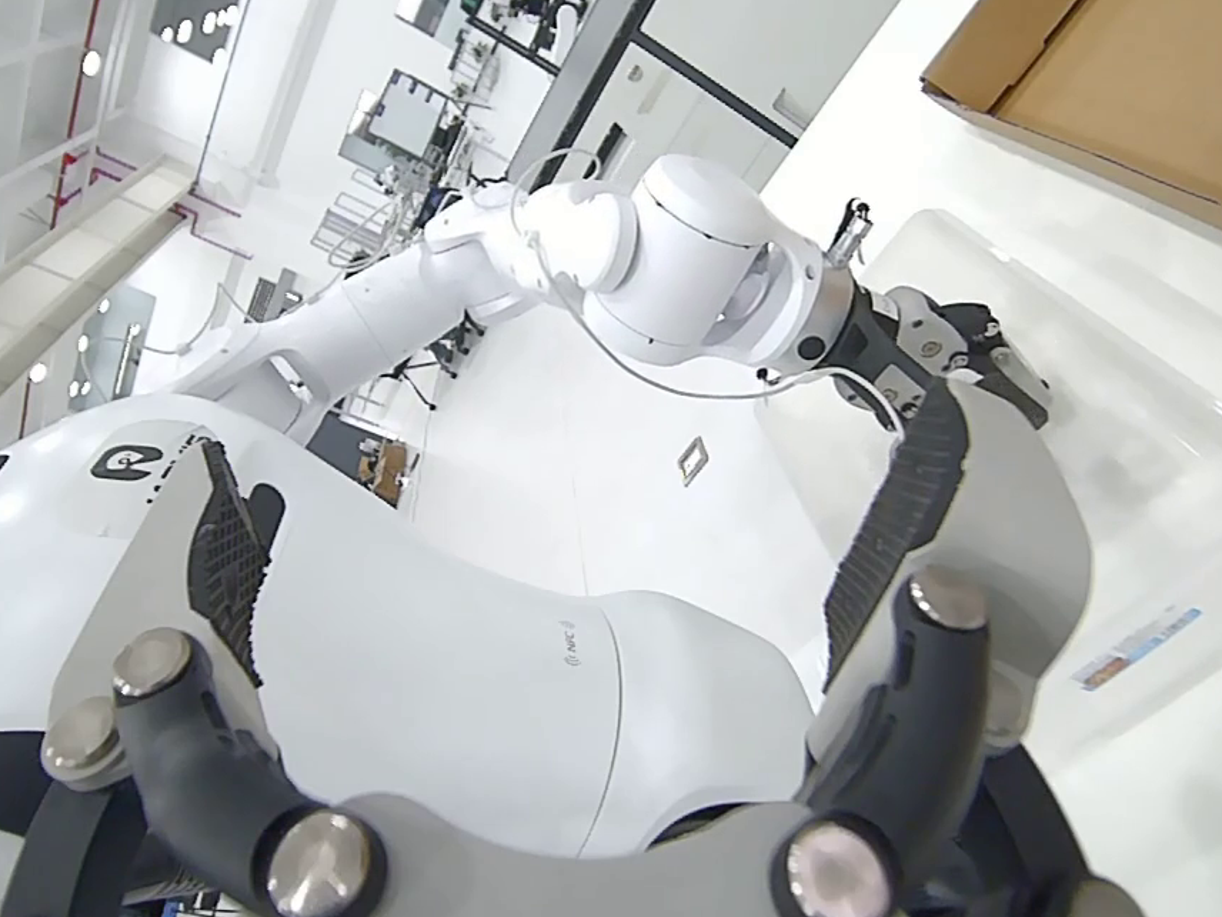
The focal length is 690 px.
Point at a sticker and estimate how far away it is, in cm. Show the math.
Location: (1151, 636)
Endpoints: (1079, 685), (1194, 607)
Span in the image = sqrt((1194 - 1079)^2 + (685 - 607)^2) = 139 px
Real span: about 7.0 cm
Depth = focal length * real span / span in the image = 690 * 7.0 / 139 = 34.7 cm
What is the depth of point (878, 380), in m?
0.392
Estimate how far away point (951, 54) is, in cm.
54.9
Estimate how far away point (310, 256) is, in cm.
570.9
